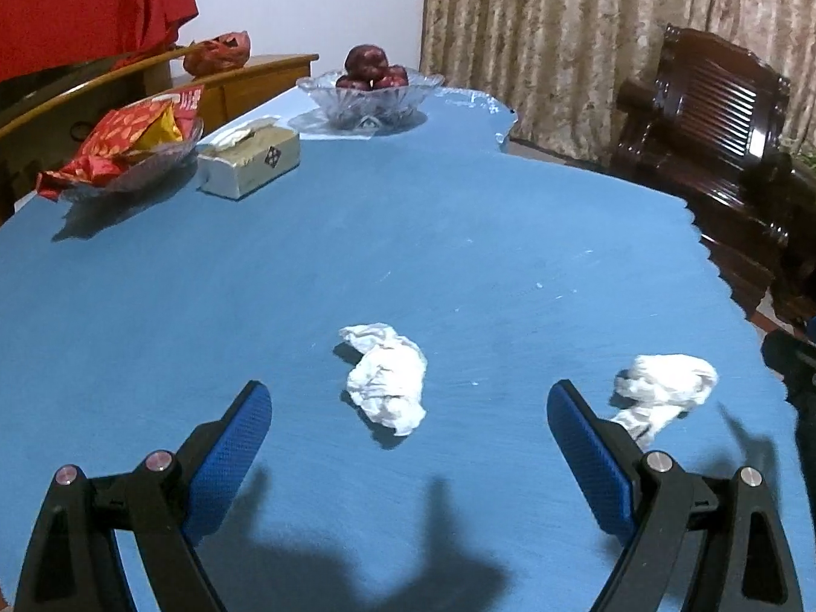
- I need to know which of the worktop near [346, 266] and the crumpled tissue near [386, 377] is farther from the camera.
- the worktop
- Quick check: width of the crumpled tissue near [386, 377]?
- 4.5 centimetres
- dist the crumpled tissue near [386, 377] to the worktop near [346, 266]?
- 14.1 centimetres
